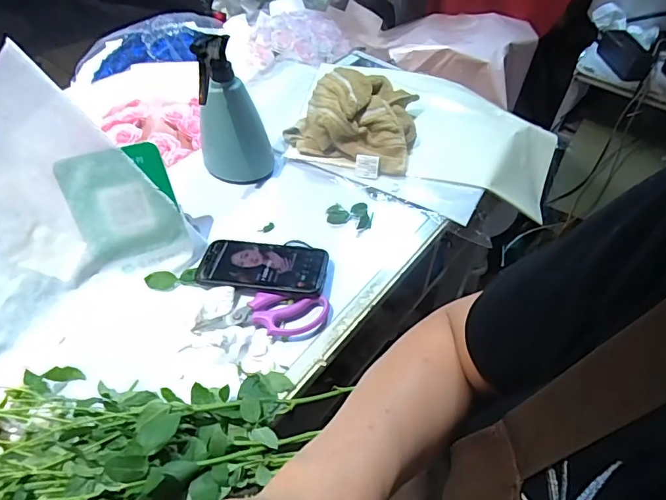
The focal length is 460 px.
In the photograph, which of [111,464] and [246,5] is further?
[246,5]

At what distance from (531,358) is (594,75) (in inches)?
37.47

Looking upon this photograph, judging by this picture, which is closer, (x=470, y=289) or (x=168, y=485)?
(x=168, y=485)

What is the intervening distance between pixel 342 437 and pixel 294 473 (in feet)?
0.110

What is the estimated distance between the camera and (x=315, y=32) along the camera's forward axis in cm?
118.0

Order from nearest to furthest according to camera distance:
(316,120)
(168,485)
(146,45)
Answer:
(168,485), (316,120), (146,45)

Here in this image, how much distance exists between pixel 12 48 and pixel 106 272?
0.253m

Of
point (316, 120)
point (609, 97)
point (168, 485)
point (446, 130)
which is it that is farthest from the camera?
point (609, 97)

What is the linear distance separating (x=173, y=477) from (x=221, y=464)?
4.0cm

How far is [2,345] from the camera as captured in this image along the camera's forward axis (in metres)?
0.528

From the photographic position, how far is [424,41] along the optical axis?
96.6 centimetres

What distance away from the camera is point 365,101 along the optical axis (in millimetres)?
695

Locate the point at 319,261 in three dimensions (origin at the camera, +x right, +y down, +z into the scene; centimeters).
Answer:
(-1.7, 1.5, 58.3)

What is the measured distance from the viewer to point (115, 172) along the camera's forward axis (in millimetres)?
539

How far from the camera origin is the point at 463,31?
3.242 feet

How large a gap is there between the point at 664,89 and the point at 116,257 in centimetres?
106.4

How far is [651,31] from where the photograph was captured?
3.263ft

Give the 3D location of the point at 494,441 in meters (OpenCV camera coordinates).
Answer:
(0.087, 0.103, 0.242)

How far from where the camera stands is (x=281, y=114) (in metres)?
1.032

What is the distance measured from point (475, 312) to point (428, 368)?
0.163ft

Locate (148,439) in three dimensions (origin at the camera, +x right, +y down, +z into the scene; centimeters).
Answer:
(-16.2, 16.8, 41.4)

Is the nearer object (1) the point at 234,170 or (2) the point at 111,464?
(2) the point at 111,464

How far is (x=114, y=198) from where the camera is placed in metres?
0.547
